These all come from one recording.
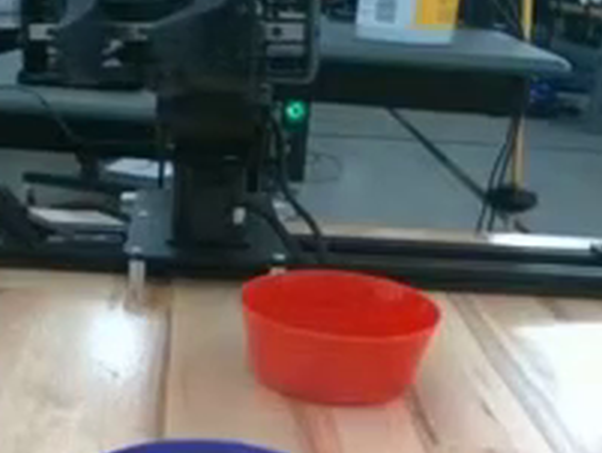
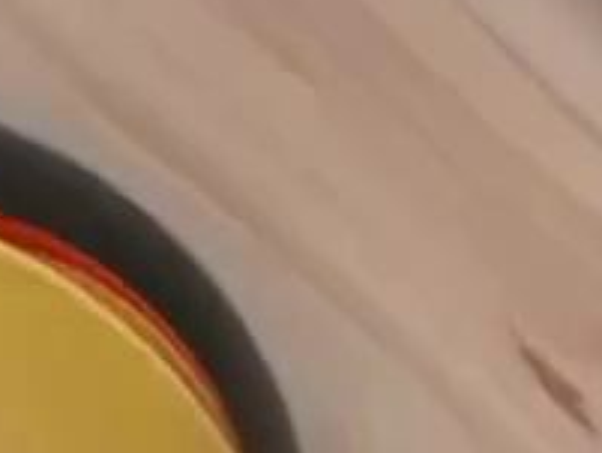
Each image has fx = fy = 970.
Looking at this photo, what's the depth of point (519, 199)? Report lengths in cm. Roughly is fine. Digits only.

24

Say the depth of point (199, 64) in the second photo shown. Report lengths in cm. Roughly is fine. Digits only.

22

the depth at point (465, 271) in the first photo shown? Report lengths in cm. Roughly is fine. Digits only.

79

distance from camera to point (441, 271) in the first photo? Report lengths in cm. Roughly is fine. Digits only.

79

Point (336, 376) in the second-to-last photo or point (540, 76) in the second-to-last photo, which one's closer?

point (336, 376) in the second-to-last photo

